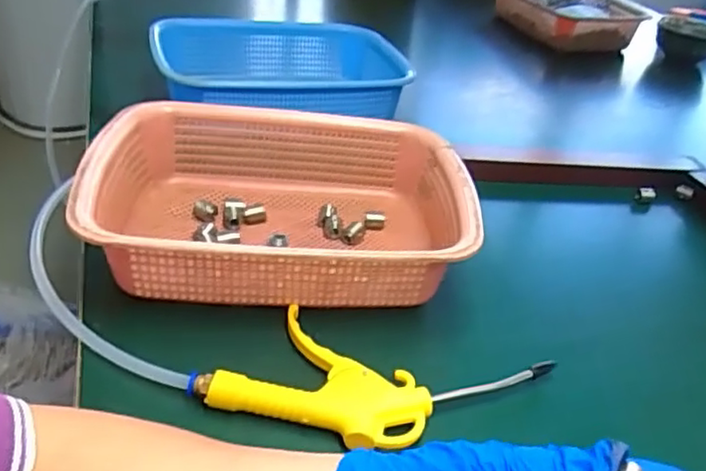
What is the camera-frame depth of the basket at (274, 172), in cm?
53.1
